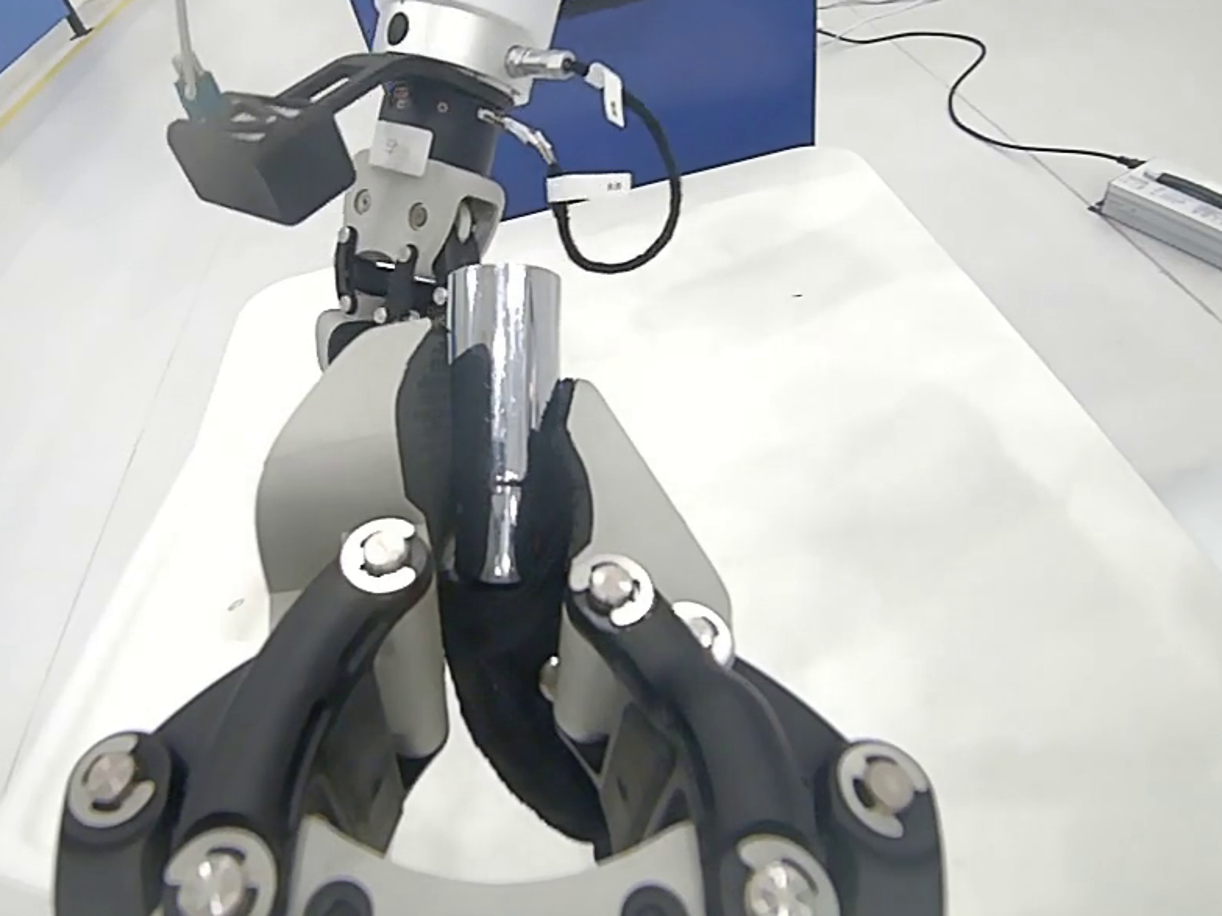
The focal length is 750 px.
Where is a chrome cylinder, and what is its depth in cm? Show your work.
Location: (500, 311)
Endpoints: (504, 262), (504, 582)
Size in the image = 582 - 262 = 320 px
Actual size: about 5.3 cm
Depth = focal length * actual size / size in the image = 750 * 5.3 / 320 = 12.4 cm
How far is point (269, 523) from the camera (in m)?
0.101
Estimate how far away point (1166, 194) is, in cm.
127.3
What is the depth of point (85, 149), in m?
3.154
